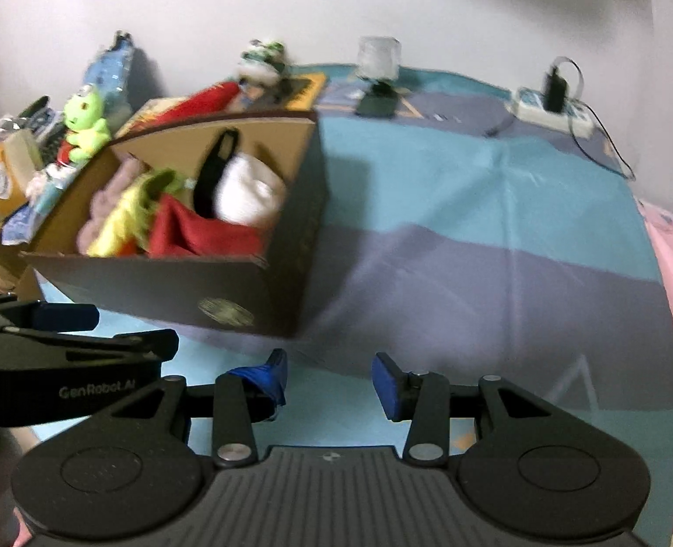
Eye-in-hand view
### Locate the brown cardboard box and estimate the distance from the camera (cm).
column 157, row 290, 24 cm

### Where in the image do you see the charger, and how far from the camera (in cm)?
column 551, row 101, 42 cm

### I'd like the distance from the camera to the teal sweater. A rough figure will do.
not in this picture

### Give me the range from the camera to the spot at pixel column 312, row 30. A rough figure will do.
53 cm

### Estimate how far from the lens the spot at pixel column 478, row 68 is. A rough figure will do.
51 cm

### Where in the image can you see a red cloth?
column 192, row 237

